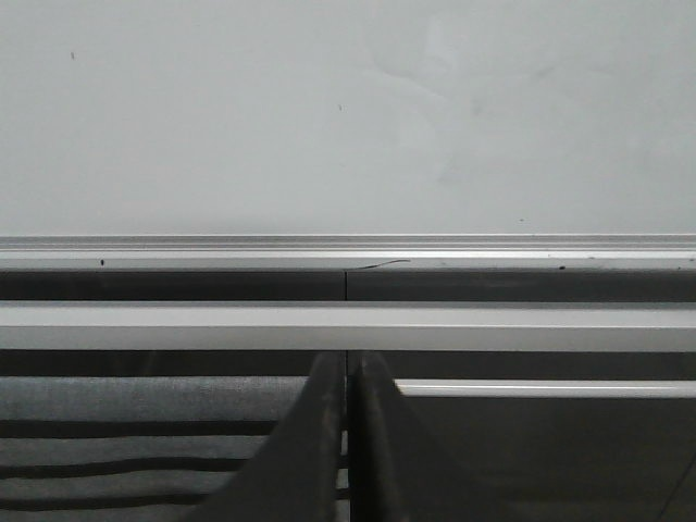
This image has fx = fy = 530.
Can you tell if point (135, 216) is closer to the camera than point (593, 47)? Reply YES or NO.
NO

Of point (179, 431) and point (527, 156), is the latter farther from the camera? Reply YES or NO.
NO

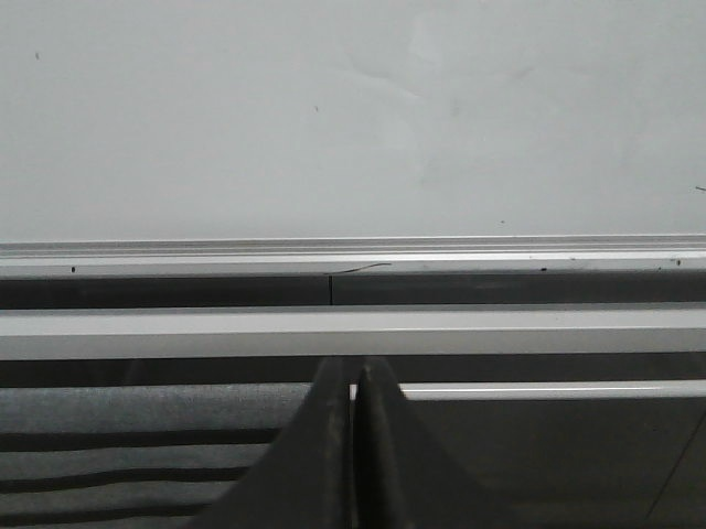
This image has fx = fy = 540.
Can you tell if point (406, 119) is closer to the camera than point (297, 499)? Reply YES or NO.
NO

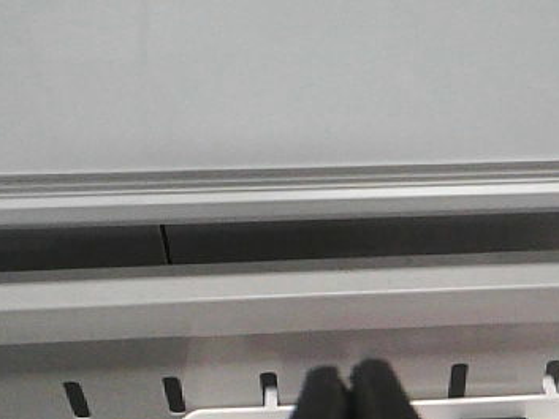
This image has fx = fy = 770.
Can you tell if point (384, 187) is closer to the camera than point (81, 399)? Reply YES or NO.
YES

